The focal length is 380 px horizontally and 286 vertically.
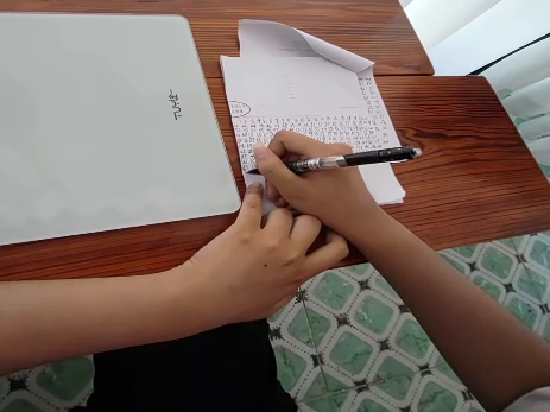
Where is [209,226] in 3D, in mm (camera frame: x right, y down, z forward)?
(-55, 21, 312)

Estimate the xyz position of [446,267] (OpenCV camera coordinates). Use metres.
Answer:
(0.128, 0.058, 0.327)

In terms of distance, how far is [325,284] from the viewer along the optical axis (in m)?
0.90

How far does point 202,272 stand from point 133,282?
0.04 m

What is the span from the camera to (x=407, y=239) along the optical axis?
32.1cm

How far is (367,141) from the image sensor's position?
38.6 cm

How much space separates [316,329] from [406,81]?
0.68m

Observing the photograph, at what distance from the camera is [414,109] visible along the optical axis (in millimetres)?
424

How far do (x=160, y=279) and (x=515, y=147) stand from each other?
1.419 ft

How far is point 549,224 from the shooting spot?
1.492 ft

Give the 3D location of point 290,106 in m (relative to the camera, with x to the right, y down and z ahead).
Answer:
(0.015, -0.130, 0.361)

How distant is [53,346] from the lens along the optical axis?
218 mm

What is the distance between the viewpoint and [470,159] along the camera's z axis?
0.43 meters

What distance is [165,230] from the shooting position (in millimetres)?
295

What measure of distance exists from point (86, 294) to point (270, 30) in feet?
1.18

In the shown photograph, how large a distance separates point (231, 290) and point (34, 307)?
0.12 meters

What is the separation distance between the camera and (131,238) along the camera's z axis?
0.930ft
